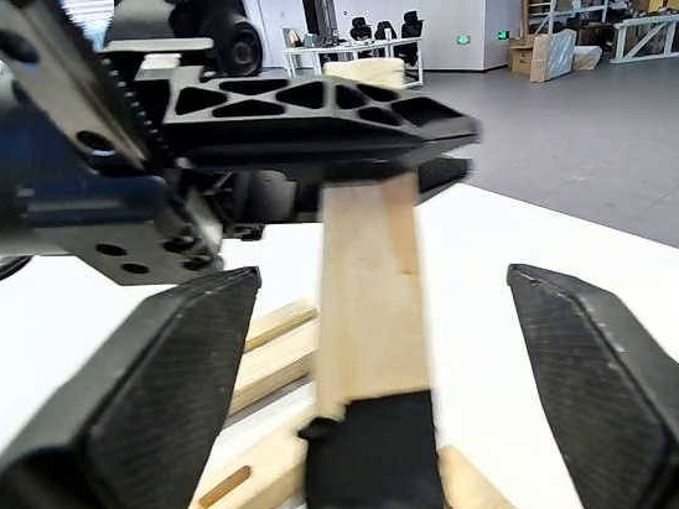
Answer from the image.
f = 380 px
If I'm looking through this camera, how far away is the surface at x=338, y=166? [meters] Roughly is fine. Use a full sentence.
The scene depth at the surface at x=338, y=166 is 0.10 m.
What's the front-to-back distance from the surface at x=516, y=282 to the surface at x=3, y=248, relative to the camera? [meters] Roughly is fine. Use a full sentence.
From the viewpoint, the surface at x=3, y=248 is farther than the surface at x=516, y=282 by approximately 0.02 m.
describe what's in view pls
A robot arm is by an upright wooden piece with a black-covered end, above more wooden pieces on a white surface, with dark gripper fingers in the foreground and an office-like room behind.
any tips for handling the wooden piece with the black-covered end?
Grip it firmly on the bare wood and keep clear of the other robot arm's jaws.
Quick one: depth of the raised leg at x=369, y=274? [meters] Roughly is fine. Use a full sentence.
The camera sees the raised leg at x=369, y=274 at a depth of 0.10 m.
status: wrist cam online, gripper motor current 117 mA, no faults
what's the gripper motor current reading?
The gripper motor current is 117 mA.
